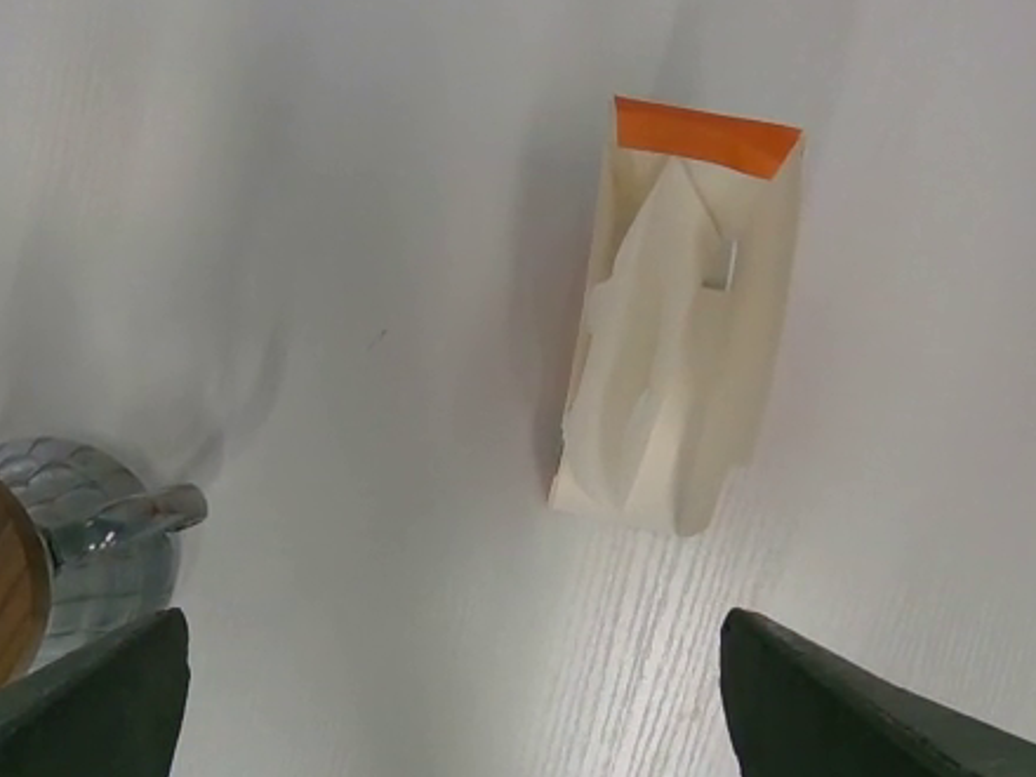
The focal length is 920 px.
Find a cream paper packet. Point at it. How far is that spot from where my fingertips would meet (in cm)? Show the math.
Where the fingertips would meet: at (450, 628), depth ≈ 14.9 cm
Cream paper packet: at (676, 330), depth ≈ 30.9 cm
Forward = object depth − fingertip depth = 30.9 − 14.9 = 16.0 cm
Right of the fingertips ≈ 7.5 cm
Down from the fingertips ≈ -8.2 cm
Distance = √(forward² + right² + down²) = √(16.0² + 7.5² + (-8.2)²) = 19.5 cm
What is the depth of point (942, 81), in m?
0.37
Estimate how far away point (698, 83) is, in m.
0.37
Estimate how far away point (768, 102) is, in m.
0.37
